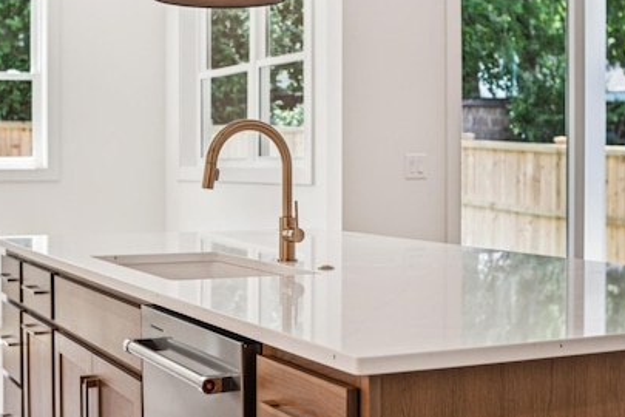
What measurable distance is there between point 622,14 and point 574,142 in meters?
0.72

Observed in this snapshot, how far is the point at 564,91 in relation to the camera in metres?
5.45

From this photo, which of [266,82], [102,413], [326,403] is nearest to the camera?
[326,403]

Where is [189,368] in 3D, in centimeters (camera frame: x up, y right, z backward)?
(-28, -22, -196)

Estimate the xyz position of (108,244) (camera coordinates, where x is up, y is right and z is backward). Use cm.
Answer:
(-11, -62, -335)

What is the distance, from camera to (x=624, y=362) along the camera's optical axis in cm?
171

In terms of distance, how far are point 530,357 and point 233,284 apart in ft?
2.73

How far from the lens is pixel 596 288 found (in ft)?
7.37

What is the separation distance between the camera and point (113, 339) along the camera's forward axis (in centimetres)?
254

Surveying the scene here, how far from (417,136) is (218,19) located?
238 centimetres

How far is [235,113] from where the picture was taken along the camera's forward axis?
665cm

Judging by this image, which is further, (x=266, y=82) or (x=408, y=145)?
(x=266, y=82)

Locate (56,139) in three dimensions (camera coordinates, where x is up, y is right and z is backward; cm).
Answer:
(47, -175, -751)

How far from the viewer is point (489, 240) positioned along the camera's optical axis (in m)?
5.33

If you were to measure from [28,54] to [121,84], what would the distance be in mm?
659

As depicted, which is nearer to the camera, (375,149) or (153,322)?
(153,322)

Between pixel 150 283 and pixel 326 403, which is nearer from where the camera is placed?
pixel 326 403

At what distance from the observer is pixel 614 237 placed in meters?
5.60

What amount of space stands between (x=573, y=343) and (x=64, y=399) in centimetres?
177

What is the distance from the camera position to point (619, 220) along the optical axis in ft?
18.4

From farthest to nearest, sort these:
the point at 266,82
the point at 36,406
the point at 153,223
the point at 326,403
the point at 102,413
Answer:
1. the point at 153,223
2. the point at 266,82
3. the point at 36,406
4. the point at 102,413
5. the point at 326,403

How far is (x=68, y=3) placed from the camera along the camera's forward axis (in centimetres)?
751

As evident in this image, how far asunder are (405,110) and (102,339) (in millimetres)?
2629
